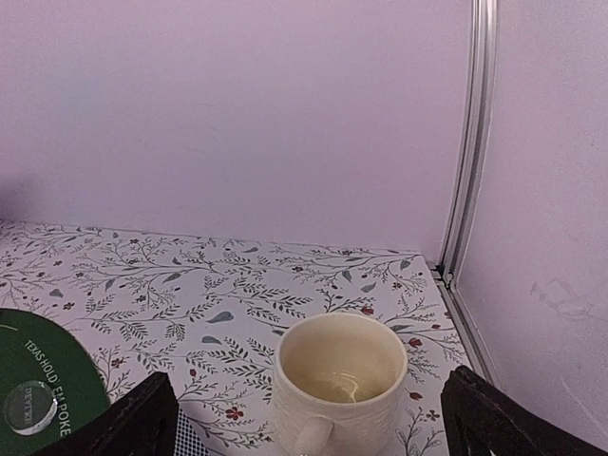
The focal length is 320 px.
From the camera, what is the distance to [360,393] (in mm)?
246

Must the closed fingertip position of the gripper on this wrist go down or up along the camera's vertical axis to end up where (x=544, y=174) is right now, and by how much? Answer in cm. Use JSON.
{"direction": "up", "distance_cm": 10.7}

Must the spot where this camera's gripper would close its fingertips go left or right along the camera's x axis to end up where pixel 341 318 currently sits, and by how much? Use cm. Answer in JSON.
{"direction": "right", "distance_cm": 2.6}

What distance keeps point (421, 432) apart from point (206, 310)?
26.8cm

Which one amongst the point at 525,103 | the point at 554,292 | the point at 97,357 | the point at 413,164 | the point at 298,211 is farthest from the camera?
the point at 298,211

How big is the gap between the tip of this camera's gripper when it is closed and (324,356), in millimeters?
165

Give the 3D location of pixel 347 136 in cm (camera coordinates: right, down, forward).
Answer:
(6.1, -13.1, 45.9)

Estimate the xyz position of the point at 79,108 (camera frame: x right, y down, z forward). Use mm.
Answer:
(-416, -216, 468)

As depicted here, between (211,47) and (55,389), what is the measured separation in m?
0.481

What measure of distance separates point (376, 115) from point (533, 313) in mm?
333

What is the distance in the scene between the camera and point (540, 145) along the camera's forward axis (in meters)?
0.281

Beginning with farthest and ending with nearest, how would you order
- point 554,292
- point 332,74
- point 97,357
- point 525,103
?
1. point 332,74
2. point 525,103
3. point 97,357
4. point 554,292

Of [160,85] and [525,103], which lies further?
[160,85]

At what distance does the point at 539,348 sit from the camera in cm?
25.5

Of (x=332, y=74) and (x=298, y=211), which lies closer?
(x=332, y=74)

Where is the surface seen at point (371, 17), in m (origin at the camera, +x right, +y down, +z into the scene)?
(0.094, -0.296, 0.388)

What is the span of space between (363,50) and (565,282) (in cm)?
38.4

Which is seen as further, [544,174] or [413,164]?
[413,164]

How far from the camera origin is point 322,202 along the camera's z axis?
19.76 inches

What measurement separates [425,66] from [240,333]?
42.9 centimetres

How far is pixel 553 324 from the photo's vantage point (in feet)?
0.787

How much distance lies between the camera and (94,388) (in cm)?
23.6

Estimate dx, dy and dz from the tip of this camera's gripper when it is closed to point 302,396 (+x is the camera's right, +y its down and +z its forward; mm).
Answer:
(-3, 47, 78)

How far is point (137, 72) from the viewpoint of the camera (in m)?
0.440

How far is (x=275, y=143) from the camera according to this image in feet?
1.548

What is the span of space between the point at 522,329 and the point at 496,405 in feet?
1.000

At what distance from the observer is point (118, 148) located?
49.3 cm
